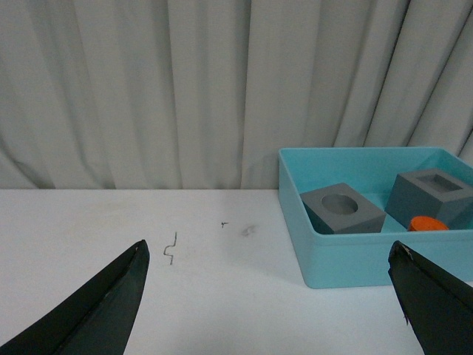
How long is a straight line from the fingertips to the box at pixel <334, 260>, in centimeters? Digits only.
29.5
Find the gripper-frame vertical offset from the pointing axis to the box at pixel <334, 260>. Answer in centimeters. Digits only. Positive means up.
-19.7
